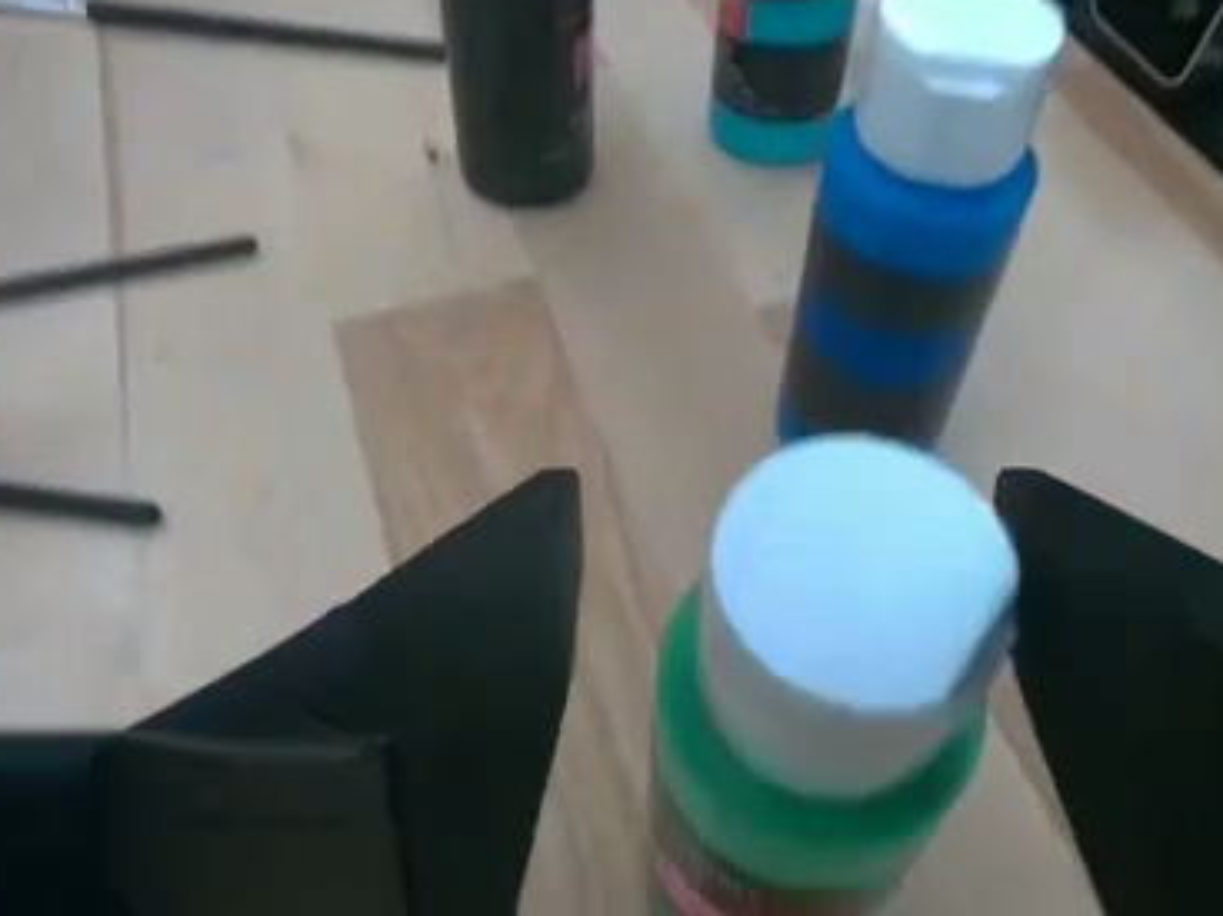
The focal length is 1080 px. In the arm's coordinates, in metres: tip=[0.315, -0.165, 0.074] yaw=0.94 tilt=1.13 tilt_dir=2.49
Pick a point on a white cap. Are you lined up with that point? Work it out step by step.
White cap: at (868, 561)
Where the gripper would land, going straight down: (806, 515)
Gap right in the picture ≈ 0.003 m
Gap up in the picture ≈ -0.013 m
Picture right, in the arm's axes = (cos(yaw), sin(yaw)) = (cos(0.94), sin(0.94)) = (0.590, 0.808)
Picture up, in the arm's axes = (-sin(yaw), cos(yaw)) = (-0.808, 0.590)
Move = gap right · picture right + gap up · picture up = 0.003 · (0.590, 0.808) + (-0.013) · (-0.808, 0.590) = (0.012, -0.005) m
Target = tip + move = (0.315, -0.165) + (0.012, -0.005) = (0.327, -0.170) m
Length of the move = √(0.012² + (-0.005)²) = 0.013 m
Lined up (within 0.02 m)? 0.013 < 0.02, so yes
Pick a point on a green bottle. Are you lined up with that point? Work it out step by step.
Green bottle: at (838, 637)
Where the gripper would land, going straight down: (806, 515)
Gap right in the picture ≈ 0.000 m
Gap up in the picture ≈ -0.020 m
Picture right, in the arm's axes = (cos(yaw), sin(yaw)) = (cos(0.94), sin(0.94)) = (0.590, 0.808)
Picture up, in the arm's axes = (-sin(yaw), cos(yaw)) = (-0.808, 0.590)
Move = gap right · picture right + gap up · picture up = 0.000 · (0.590, 0.808) + (-0.020) · (-0.808, 0.590) = (0.016, -0.012) m
Target = tip + move = (0.315, -0.165) + (0.016, -0.012) = (0.331, -0.177) m
Length of the move = √(0.016² + (-0.012)²) = 0.02000 m
Lined up (within 0.02 m)? 0.02000 ≥ 0.02, so no
